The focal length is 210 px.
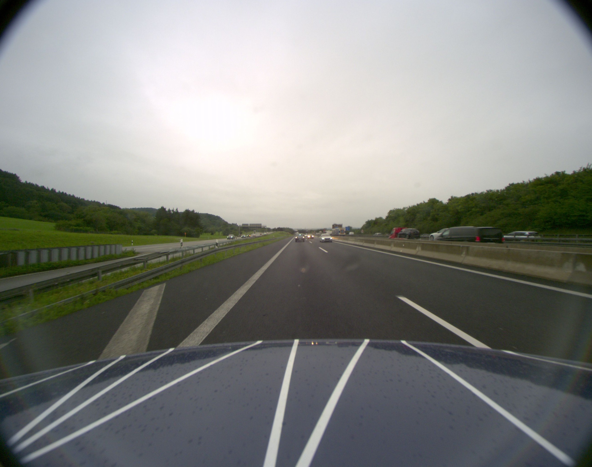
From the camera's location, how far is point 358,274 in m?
8.23

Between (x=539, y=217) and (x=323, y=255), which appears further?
(x=539, y=217)

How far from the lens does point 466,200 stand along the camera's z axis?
6145 cm

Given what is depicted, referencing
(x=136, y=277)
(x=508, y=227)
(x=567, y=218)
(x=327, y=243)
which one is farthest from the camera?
(x=508, y=227)

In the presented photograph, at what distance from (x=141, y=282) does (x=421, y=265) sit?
11.5 meters

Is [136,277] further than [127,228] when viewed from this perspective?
No

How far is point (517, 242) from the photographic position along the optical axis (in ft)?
37.6

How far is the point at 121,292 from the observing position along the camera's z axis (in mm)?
6210

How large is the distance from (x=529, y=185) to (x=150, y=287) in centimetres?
7256

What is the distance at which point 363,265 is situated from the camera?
34.1 feet

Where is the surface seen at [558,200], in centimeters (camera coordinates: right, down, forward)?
(4429, -598, 3530)

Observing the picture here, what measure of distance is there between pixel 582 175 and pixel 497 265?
5251 cm

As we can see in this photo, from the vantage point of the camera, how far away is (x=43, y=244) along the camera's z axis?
25.9 meters

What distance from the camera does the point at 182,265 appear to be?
9538 millimetres

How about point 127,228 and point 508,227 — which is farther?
point 127,228

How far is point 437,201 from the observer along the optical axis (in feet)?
260

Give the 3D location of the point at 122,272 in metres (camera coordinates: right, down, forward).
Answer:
(-6.72, 1.40, 7.98)

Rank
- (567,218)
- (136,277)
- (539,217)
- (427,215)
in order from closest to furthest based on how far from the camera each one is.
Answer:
1. (136,277)
2. (567,218)
3. (539,217)
4. (427,215)

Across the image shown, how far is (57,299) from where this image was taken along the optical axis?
18.9 feet

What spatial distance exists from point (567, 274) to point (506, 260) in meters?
1.65

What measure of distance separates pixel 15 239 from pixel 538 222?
79365 mm

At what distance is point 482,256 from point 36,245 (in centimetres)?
4200

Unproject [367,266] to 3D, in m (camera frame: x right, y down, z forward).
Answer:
(3.38, 1.47, 9.96)
